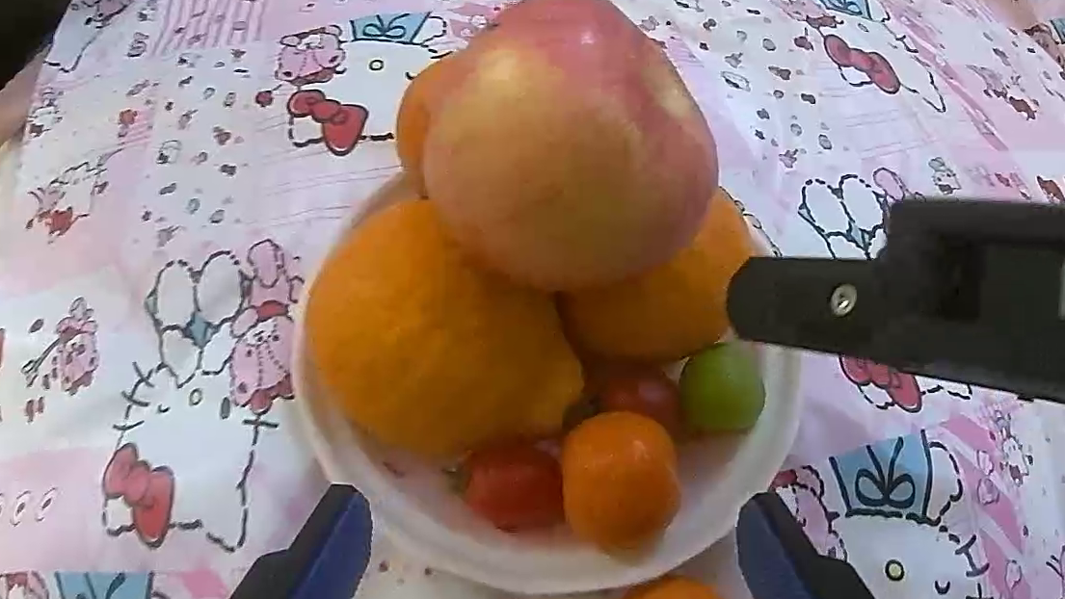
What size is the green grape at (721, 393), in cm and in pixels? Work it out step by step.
Actual size ~ 3.1 cm
Endpoints: (715, 345), (727, 430)
Size in the image = sqrt((727 - 715)**2 + (430 - 345)**2) = 86 px
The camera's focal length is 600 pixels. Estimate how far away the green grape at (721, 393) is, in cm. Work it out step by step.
Depth = focal length * actual size / size in the image = 600 * 3.1 / 86 = 21.6 cm
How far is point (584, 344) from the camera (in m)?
0.215
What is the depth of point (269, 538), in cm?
19.1
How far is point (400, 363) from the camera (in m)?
0.167
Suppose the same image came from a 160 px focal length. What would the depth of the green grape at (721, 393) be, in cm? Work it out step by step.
Depth = focal length * actual size / size in the image = 160 * 3.1 / 86 = 5.8 cm
